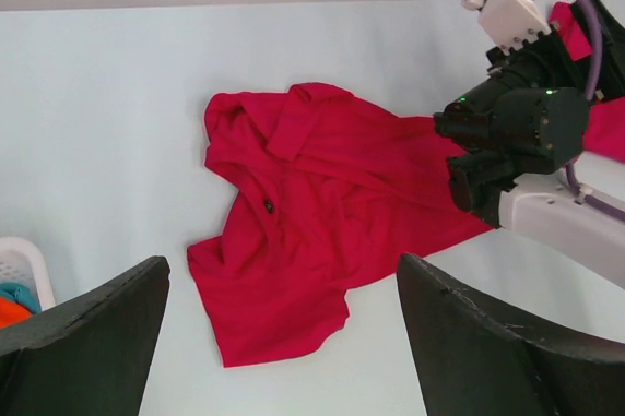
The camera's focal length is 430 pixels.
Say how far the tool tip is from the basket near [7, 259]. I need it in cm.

Approximately 42.3cm.

